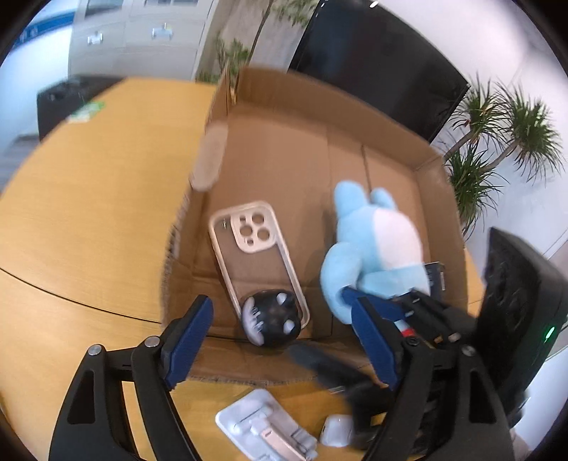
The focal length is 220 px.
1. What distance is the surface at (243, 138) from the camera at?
roughly 29.0 cm
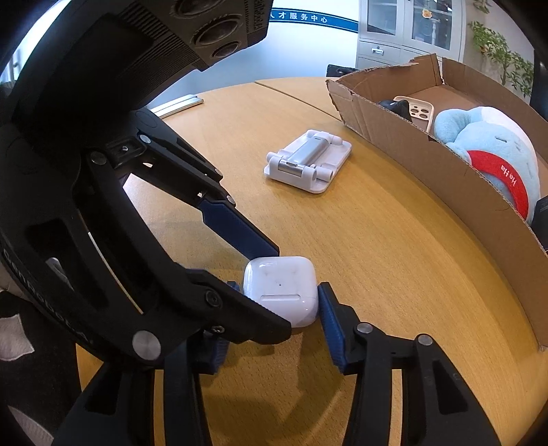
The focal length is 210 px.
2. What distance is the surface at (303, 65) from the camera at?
roughly 120.7 cm
